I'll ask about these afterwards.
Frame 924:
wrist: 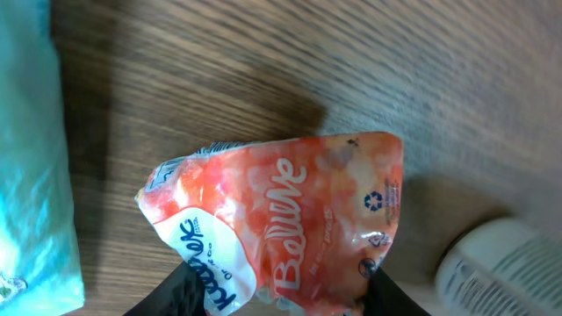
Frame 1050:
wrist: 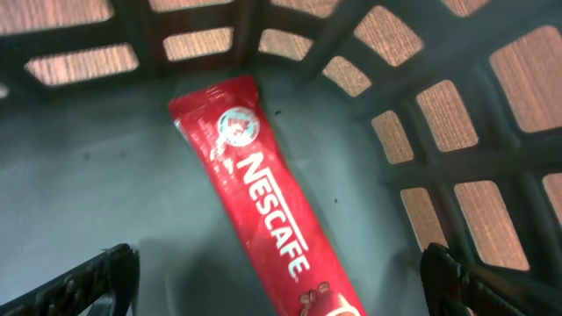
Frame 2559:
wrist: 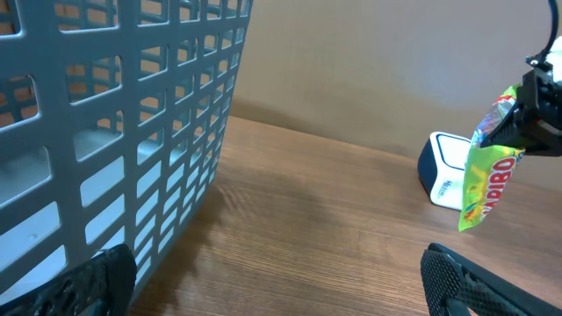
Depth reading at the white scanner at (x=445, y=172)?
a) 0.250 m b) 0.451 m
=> b) 0.451 m
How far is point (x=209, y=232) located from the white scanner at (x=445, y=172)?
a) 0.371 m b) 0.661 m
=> a) 0.371 m
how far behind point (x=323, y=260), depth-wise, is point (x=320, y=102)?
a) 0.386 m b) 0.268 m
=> b) 0.268 m
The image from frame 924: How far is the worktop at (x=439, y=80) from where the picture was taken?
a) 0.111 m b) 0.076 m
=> a) 0.111 m
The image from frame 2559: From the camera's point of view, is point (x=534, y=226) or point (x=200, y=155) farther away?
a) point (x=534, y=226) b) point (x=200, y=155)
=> a) point (x=534, y=226)
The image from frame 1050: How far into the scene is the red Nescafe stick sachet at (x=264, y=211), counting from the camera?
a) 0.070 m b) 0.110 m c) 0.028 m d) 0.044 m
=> b) 0.110 m
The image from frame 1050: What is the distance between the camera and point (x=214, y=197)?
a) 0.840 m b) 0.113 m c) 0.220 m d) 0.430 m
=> b) 0.113 m
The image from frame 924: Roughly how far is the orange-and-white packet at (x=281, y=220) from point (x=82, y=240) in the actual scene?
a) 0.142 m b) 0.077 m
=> b) 0.077 m
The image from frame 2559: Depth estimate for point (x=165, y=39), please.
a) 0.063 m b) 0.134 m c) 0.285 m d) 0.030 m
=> b) 0.134 m
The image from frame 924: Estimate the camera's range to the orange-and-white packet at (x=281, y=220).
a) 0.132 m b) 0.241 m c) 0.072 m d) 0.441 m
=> c) 0.072 m
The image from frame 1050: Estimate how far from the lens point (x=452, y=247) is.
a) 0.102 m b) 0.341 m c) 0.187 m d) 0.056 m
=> a) 0.102 m
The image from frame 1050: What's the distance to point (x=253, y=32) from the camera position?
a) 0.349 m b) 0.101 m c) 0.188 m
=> b) 0.101 m
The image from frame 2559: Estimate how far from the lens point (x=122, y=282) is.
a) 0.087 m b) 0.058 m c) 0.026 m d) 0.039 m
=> a) 0.087 m
